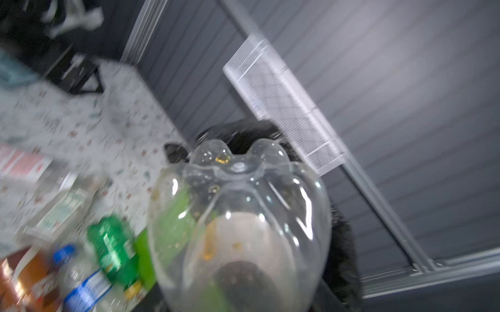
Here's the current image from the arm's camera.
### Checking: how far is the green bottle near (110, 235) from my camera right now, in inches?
About 14.1in

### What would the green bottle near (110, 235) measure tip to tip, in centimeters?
About 15.9cm

